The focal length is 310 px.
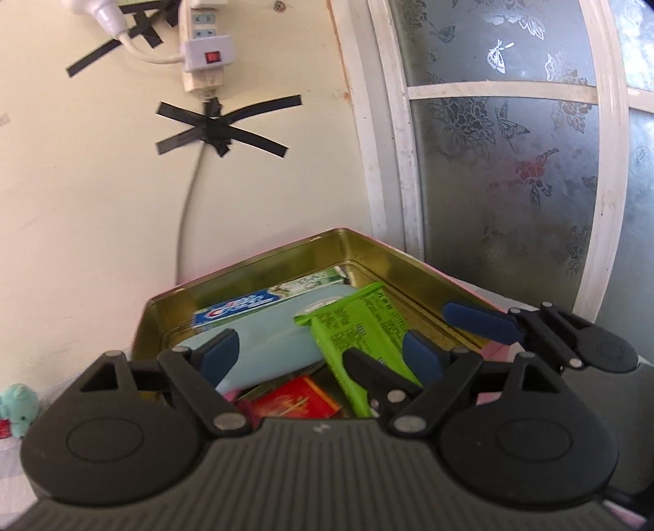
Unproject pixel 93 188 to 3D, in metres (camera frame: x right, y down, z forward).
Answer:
(-0.296, -0.098, 0.312)

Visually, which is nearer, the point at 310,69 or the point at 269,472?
the point at 269,472

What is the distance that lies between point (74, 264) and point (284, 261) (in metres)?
0.306

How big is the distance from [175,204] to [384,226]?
376 millimetres

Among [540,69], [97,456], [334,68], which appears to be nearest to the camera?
[97,456]

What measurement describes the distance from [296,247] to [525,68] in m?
0.410

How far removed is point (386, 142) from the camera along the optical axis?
1.649 feet

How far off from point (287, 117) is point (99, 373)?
1.477 ft

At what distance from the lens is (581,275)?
0.311 meters

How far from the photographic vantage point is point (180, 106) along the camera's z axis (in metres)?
0.345

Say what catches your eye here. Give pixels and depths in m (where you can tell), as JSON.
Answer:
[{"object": "green packet", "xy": [360, 339]}, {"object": "tin box", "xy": [262, 266], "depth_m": 0.420}]

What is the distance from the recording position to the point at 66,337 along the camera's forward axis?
328 millimetres

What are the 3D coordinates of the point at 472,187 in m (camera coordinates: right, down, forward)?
(0.243, -0.120, 0.431)

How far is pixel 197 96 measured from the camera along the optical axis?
35.3 centimetres

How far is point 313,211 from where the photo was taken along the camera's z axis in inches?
20.22

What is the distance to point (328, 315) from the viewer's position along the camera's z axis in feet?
0.824

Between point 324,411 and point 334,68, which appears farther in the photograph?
point 334,68

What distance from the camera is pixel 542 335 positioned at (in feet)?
0.417
